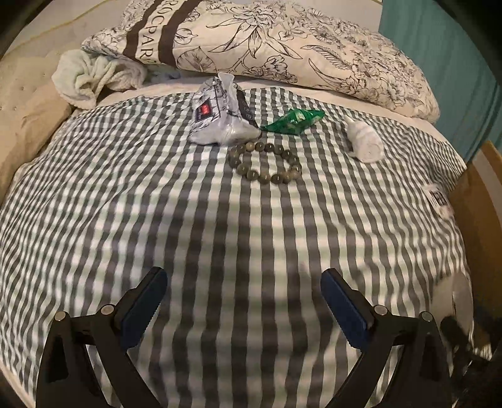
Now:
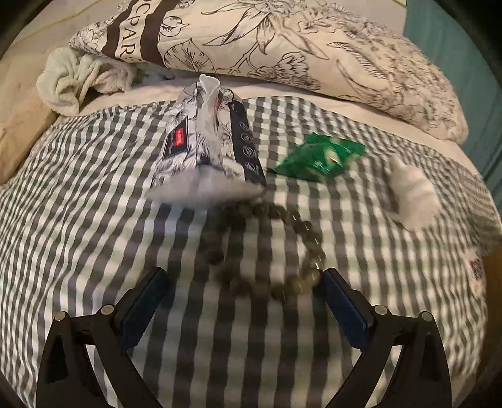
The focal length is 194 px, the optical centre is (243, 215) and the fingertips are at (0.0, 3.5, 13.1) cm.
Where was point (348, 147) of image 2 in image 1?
[312, 112]
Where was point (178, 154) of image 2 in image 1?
[206, 118]
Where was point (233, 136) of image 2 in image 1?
[239, 108]
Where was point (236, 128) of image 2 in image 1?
[241, 104]
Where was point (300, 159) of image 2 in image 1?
[281, 120]
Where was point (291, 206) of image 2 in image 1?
[277, 144]
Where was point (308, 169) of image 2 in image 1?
[286, 124]
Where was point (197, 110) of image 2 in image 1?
[216, 94]
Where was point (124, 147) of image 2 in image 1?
[157, 121]
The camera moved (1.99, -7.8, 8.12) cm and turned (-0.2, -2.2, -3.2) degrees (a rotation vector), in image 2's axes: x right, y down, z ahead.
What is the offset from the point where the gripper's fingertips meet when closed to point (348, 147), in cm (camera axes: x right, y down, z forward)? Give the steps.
Match in image 1: (312, 112)
Lens distortion: too large to triangulate
Estimated depth ≈ 14.8 cm
Right of the camera ≈ 9.3 cm
Down from the camera ≈ -6.1 cm
Offset = (right, down, depth) - fingertips = (9.3, -6.1, 14.8) - (0.0, 3.5, 13.1) = (9.3, -9.6, 1.7) cm
If I closed now, would that point be between the fingertips? no
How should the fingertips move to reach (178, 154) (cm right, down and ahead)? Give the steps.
Match in image 1: (206, 118)
Lens distortion: large, but it has little effect on this depth
With the camera's turn undone = (206, 118) rotated by (0.2, 2.2, 3.2) degrees = (219, 116)
Parallax in x = 219 - 178 = 41 px
Pixels from centre = 219 - 243 = -24 px
Depth = (focal length · move right - pixels from centre · move ahead) / parallax = (194 · 1.99 - (-24) · 8.12) / 41 = (386.06 - (-194.88)) / 41 = 580.94 / 41 = 14.2 cm
Right of the camera ≈ -5.2 cm
Down from the camera ≈ -4.8 cm
Offset = (right, down, depth) - fingertips = (-5.2, -4.8, 14.2) - (0.0, 3.5, 13.1) = (-5.2, -8.3, 1.1) cm
If I closed now, would that point be between the fingertips? no
